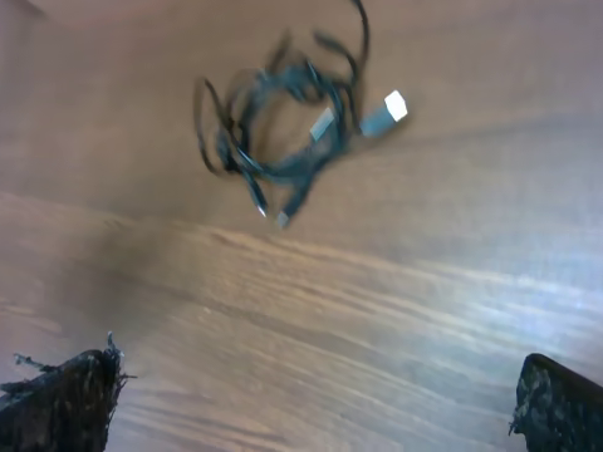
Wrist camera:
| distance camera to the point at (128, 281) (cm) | 50 |
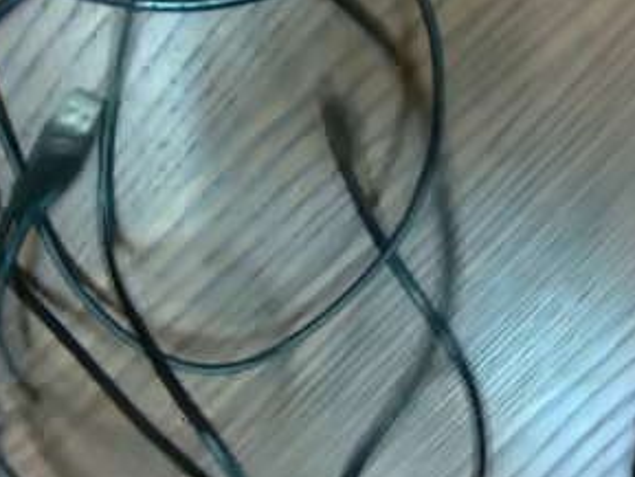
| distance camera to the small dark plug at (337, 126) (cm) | 25 |
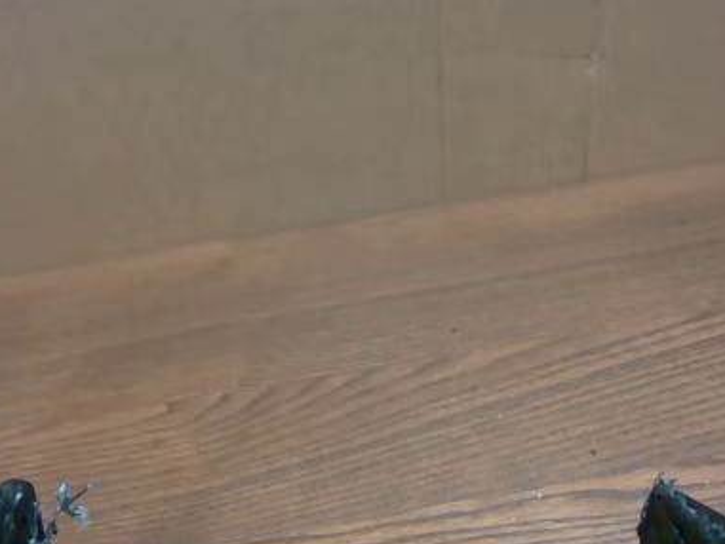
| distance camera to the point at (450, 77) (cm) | 58 |
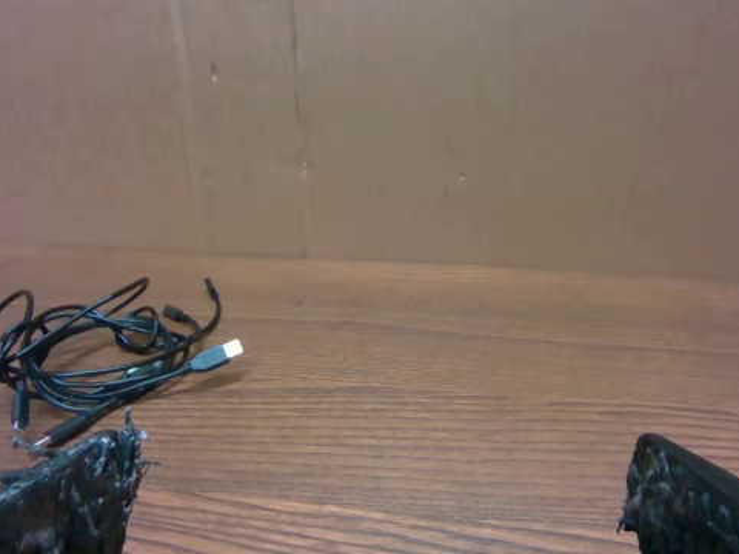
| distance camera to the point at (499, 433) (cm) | 36 |
